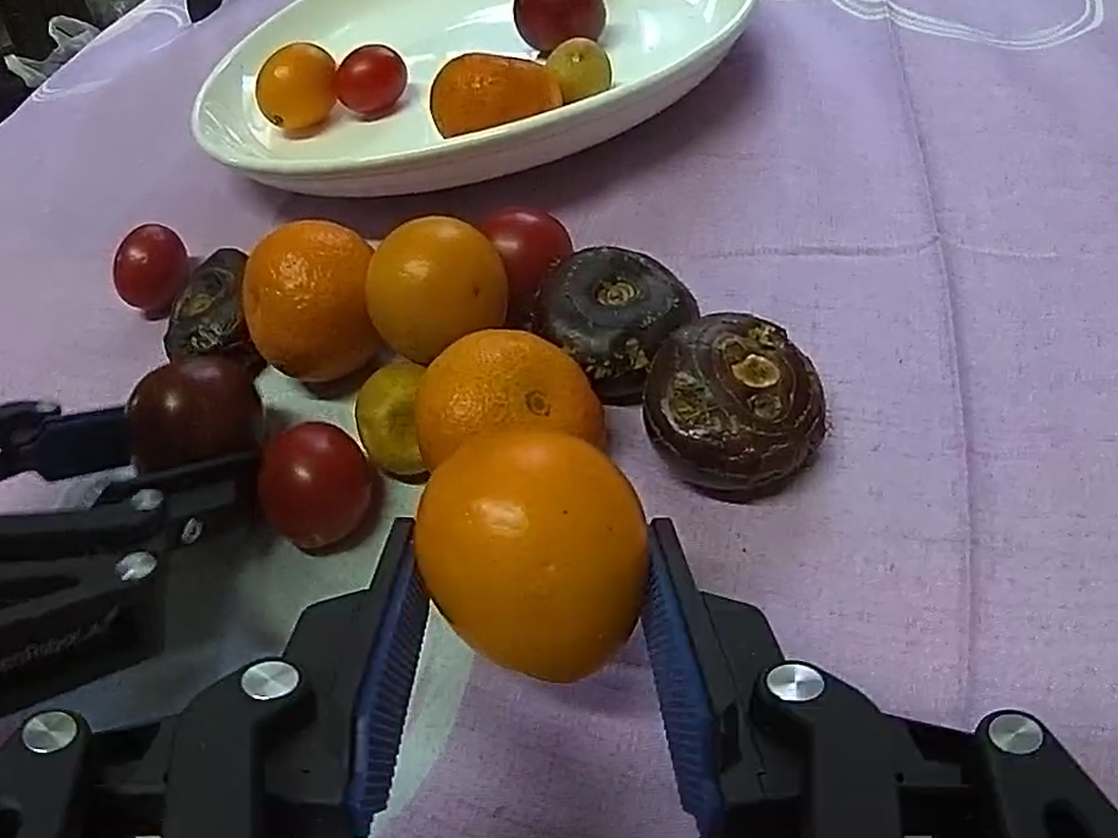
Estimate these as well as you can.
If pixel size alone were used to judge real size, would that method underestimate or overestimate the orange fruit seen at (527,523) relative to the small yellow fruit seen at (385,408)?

Overestimate.

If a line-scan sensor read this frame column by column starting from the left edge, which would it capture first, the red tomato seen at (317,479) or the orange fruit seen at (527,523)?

The red tomato.

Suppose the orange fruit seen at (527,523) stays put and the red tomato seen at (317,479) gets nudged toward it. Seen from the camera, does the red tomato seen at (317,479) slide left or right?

Right.

